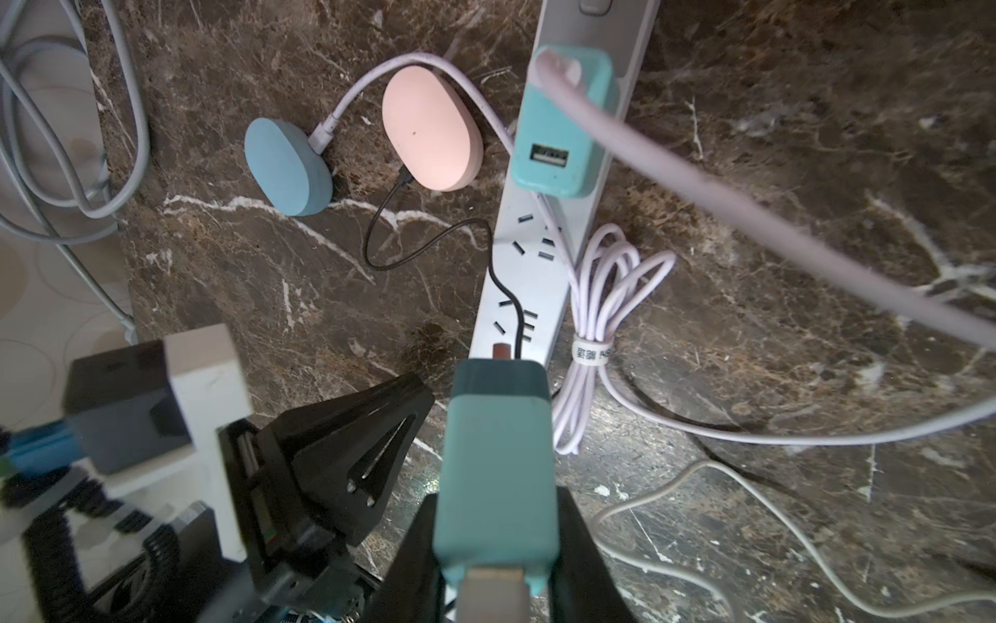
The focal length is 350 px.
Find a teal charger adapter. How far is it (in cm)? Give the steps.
Pixel: (496, 502)
Opposite edges: (441, 468), (555, 479)
Apparent span = √((555 - 441)² + (479 - 468)²) = 115 px
Actual span ≈ 2.5 cm
Distance from the camera = focal length × actual span / apparent span = 350 × 2.5 / 115 = 7.6 cm
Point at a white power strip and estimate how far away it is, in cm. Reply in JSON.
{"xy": [530, 271], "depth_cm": 17.3}
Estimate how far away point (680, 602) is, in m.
0.230
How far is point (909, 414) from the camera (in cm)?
16.0
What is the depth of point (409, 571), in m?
0.065
